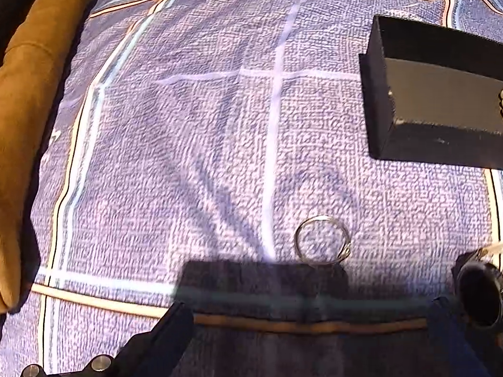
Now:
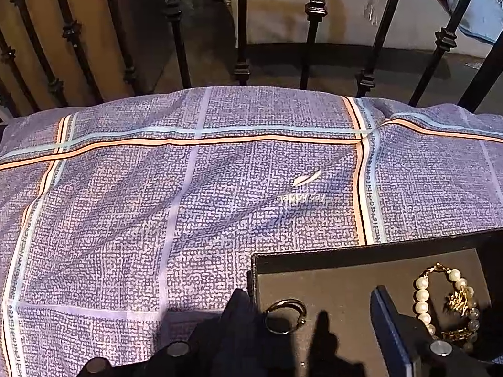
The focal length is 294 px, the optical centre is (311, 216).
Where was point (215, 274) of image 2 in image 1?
[330, 50]
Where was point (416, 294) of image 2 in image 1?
[501, 102]
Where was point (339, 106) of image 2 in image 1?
out of view
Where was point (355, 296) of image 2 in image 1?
[452, 87]
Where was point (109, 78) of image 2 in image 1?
out of view
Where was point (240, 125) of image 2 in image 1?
out of view
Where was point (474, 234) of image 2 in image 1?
out of view
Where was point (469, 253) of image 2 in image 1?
out of view
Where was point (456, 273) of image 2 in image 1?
out of view
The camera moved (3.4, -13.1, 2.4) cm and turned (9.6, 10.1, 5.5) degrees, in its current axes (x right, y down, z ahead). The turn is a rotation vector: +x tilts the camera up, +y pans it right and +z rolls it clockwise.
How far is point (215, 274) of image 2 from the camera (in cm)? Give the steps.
In image 1: (330, 50)
Lens distortion: too large to triangulate
Depth by eye ≈ 19.2 cm
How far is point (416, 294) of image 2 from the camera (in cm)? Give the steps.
In image 1: (501, 102)
Lens distortion: too large to triangulate
Depth by eye ≈ 20.7 cm
